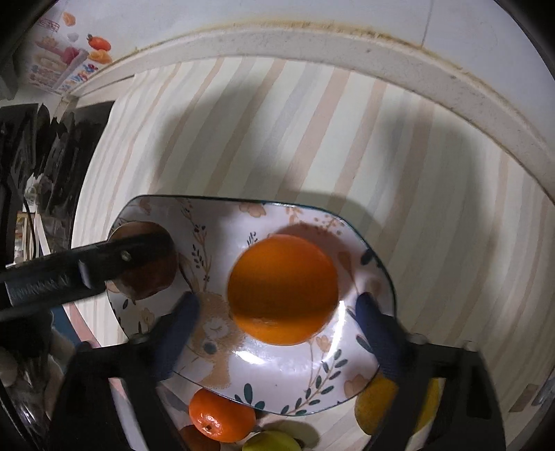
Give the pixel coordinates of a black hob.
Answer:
[69,146]

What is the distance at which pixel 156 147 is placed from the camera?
204 mm

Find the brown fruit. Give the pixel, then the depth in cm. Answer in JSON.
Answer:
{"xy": [153, 274], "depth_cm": 13.5}

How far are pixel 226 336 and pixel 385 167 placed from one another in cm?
18.4

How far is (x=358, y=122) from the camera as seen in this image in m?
0.144

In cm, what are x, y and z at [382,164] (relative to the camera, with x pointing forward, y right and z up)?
(13.9, 7.9, 5.3)

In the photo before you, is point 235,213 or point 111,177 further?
point 111,177

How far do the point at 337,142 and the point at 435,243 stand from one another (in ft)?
0.351

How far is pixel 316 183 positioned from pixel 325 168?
0.045 ft

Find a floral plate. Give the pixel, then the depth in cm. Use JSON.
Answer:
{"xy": [222, 215], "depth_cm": 15.2}

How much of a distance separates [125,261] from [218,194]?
0.096m

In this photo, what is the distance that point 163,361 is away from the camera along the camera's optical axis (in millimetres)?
67

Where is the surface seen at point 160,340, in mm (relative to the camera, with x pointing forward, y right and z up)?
(70, -47, -42)

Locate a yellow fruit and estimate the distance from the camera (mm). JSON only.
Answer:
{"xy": [378, 406], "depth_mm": 88}

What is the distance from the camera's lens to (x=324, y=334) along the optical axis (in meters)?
0.139

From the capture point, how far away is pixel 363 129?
144mm

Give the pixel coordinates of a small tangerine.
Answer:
(222, 420)

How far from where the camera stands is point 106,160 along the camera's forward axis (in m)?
0.242

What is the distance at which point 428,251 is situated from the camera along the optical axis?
0.128 metres

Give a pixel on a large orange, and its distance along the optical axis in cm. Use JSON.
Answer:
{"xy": [283, 290], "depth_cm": 10.0}

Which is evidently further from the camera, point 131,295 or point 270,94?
point 270,94

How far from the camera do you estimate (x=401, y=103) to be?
13.3 centimetres

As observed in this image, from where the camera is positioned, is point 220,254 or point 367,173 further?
point 220,254
